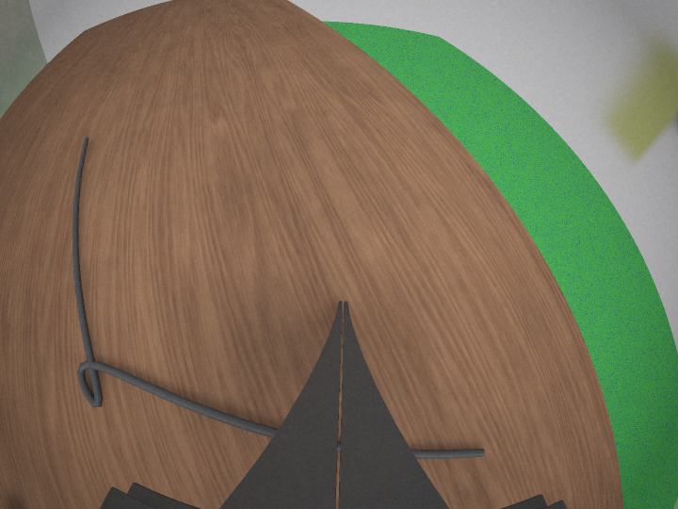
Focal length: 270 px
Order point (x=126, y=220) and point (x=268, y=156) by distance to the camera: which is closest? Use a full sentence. Of point (x=126, y=220) and point (x=268, y=156), the camera is closer to point (x=126, y=220).
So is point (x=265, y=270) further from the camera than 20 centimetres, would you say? No.
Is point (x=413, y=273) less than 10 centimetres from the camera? No.
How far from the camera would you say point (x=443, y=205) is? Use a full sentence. Point (x=443, y=205) is at a depth of 21.2 centimetres.
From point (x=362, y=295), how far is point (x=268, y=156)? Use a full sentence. Point (x=268, y=156) lies at a distance from point (x=362, y=295) of about 13.2 centimetres.
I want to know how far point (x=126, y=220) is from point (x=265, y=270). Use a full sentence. Measured point to point, point (x=126, y=220) and point (x=265, y=270) are 11.8 centimetres apart.
